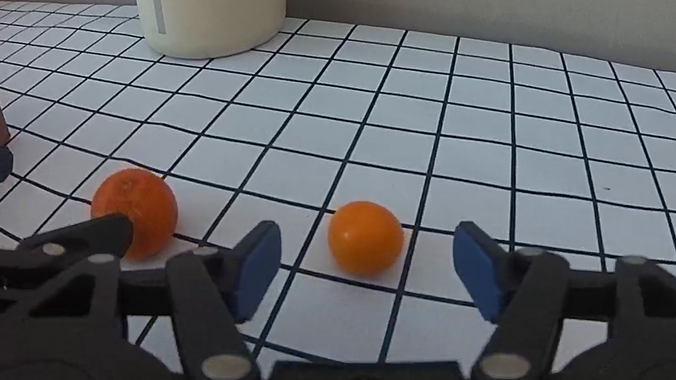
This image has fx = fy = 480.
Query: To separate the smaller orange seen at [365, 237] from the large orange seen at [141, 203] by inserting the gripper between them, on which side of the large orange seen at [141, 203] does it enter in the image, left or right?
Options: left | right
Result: right
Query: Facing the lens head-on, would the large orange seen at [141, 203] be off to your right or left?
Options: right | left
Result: right
